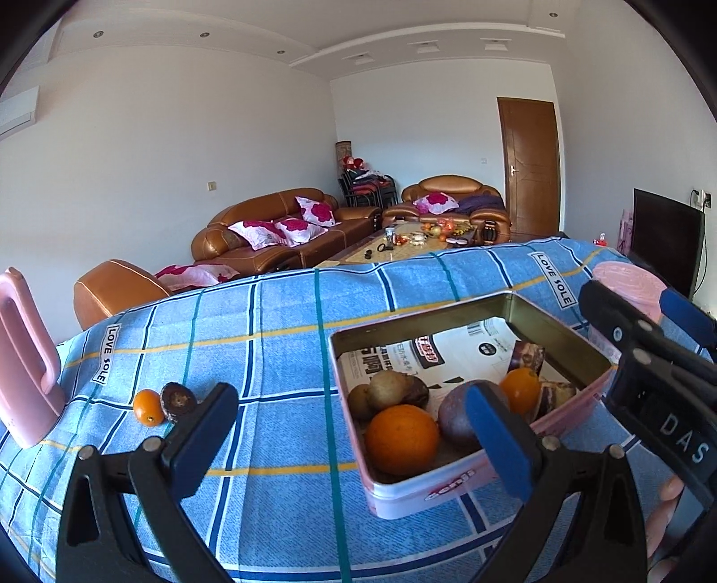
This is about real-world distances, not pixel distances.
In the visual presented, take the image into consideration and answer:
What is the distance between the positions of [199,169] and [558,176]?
14.971ft

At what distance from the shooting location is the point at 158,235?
1850 millimetres

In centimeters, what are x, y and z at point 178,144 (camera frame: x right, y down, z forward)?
(-156.2, -146.7, 179.2)

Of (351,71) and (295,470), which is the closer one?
(295,470)

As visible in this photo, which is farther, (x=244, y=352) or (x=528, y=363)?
(x=244, y=352)

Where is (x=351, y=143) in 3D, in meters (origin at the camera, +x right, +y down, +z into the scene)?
(0.013, -2.644, 3.877)

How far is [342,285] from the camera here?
30.9cm

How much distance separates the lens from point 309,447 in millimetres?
180

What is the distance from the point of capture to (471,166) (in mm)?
3328

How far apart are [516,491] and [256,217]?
272.6 centimetres

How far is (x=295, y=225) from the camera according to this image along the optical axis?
2411mm

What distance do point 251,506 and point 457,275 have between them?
30.9 centimetres

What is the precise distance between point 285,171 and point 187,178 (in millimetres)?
1381

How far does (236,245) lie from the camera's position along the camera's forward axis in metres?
2.113

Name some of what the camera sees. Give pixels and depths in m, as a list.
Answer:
- blue checked tablecloth (278, 314): 0.296 m
- pink tin (430, 493): 0.114 m
- purplish round fruit (457, 415): 0.142 m
- small orange fruit (149, 407): 0.190 m

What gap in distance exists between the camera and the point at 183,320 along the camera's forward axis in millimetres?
295

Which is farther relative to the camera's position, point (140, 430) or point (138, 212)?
point (138, 212)

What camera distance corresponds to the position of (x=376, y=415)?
16.4 cm
